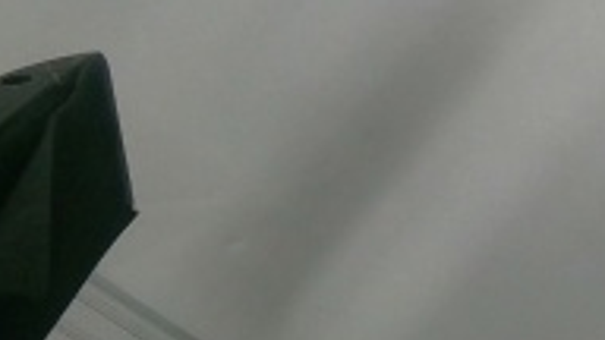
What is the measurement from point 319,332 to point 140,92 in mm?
78

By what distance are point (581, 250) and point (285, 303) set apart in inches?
3.18

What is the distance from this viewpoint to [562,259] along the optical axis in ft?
0.585

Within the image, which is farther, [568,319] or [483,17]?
[568,319]

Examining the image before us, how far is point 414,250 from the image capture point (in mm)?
181

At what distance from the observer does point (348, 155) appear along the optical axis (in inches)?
6.92

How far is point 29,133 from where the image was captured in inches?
2.92

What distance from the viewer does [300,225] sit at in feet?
0.597

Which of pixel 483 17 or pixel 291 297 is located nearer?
pixel 483 17

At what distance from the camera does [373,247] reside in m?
0.182

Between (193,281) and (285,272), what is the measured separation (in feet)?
0.078

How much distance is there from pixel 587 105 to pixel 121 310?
0.132 metres

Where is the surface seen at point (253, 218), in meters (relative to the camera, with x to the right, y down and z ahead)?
(-0.012, 0.012, 0.183)

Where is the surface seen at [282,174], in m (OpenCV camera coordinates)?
(-0.004, 0.001, 0.179)

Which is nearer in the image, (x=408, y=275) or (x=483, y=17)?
(x=483, y=17)

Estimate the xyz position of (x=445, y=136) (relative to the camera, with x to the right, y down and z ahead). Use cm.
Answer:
(3.7, -0.8, 17.2)

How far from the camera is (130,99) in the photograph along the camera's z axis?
0.579 feet

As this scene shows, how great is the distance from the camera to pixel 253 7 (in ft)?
0.549

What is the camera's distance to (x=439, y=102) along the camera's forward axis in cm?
17.0

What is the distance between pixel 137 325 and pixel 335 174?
0.217 feet

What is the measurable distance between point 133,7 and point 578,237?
12.7 centimetres
